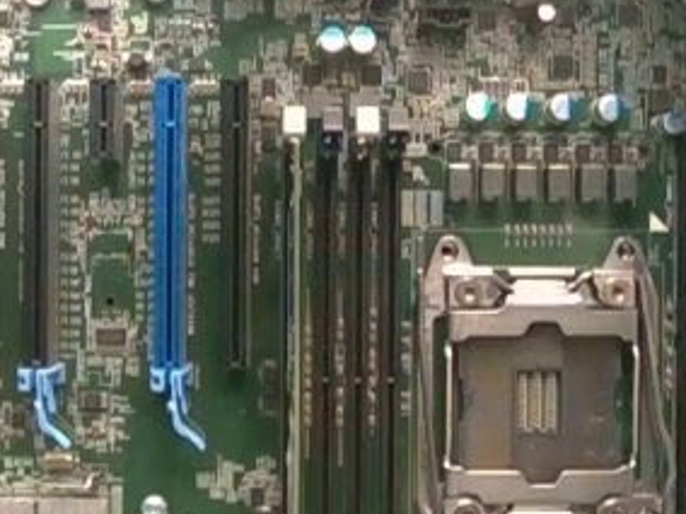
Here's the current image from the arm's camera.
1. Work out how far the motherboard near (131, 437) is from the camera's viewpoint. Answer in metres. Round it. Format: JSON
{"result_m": 0.30}
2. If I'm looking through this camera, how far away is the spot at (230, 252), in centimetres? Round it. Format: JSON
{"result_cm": 30}
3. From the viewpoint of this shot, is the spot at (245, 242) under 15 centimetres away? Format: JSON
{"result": false}
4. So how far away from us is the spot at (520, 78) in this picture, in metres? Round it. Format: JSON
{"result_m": 0.31}
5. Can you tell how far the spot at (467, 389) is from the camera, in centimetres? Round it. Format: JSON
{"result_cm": 31}
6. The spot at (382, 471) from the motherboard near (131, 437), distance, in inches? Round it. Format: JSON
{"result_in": 3}
